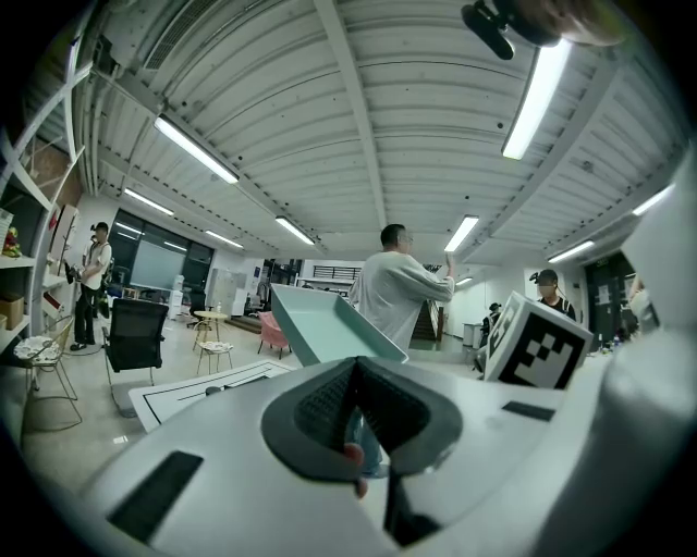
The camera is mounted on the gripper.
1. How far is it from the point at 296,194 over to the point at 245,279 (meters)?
3.86 meters
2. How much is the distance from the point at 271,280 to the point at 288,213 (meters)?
2.65 meters
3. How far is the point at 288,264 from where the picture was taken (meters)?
5.07 meters
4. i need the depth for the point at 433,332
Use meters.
5.01 meters
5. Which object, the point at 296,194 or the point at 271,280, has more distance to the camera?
the point at 271,280
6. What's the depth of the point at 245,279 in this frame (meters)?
4.91 meters
